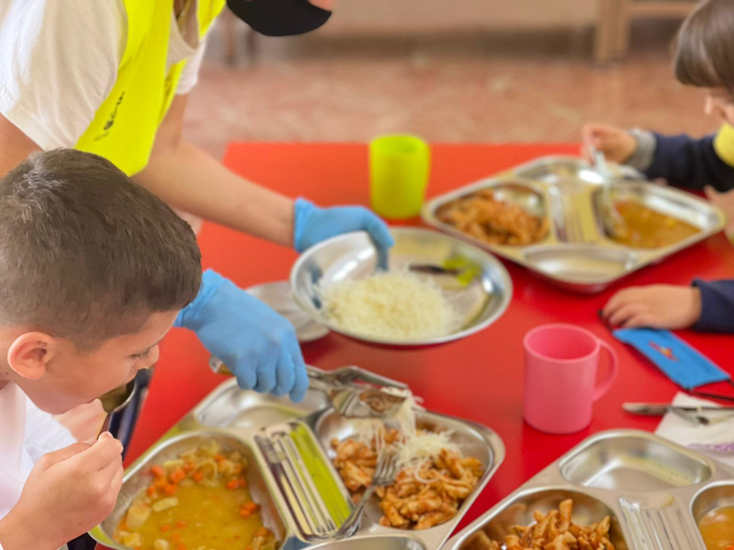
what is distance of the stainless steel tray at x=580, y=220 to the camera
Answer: 154.9 centimetres
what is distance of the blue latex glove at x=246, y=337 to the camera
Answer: 117.9 centimetres
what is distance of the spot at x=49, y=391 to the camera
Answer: 105.4 centimetres
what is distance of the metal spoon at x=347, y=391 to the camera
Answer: 121.0 centimetres
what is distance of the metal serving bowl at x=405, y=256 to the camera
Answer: 145.1 centimetres
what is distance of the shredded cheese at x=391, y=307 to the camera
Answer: 132.6 centimetres
